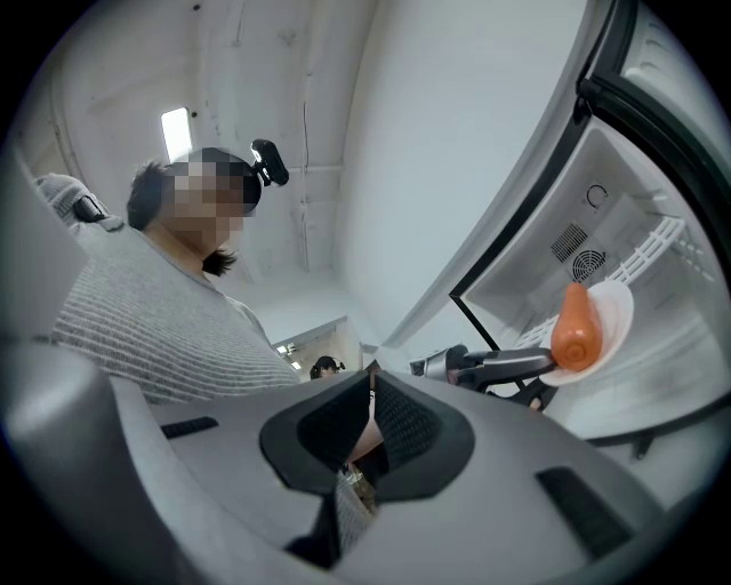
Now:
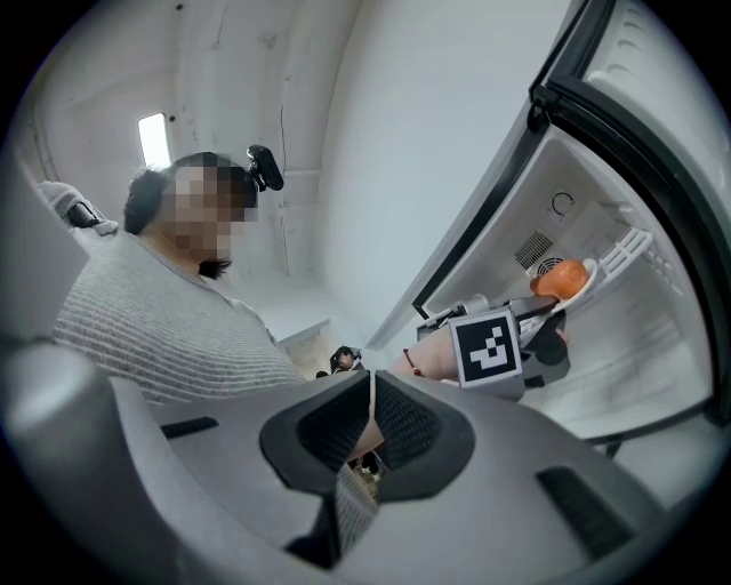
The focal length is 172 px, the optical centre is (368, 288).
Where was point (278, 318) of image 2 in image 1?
[293, 313]
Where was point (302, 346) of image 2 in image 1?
[317, 342]
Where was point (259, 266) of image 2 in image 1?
[279, 261]
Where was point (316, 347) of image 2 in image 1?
[332, 344]
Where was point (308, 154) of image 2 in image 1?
[330, 150]
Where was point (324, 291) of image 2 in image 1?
[343, 288]
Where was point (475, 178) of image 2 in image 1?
[503, 174]
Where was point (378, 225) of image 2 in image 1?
[401, 221]
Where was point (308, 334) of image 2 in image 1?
[325, 330]
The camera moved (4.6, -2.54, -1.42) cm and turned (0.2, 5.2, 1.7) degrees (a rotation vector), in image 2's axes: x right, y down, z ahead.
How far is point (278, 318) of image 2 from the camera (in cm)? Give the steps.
In image 1: (293, 313)
Lens distortion: small
Corrected for the turn = (293, 313) rotated by (-0.2, -5.2, -1.7) degrees = (274, 317)
Shift in x = 274 - 278 = -4 px, too small to triangulate
Depth ≈ 206.7 cm
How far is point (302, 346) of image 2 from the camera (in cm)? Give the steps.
In image 1: (317, 342)
Lens distortion: small
Corrected for the turn = (317, 342) rotated by (-0.2, -5.2, -1.7) degrees = (301, 346)
Shift in x = 301 - 302 = -1 px, too small to triangulate
Depth ≈ 353.6 cm
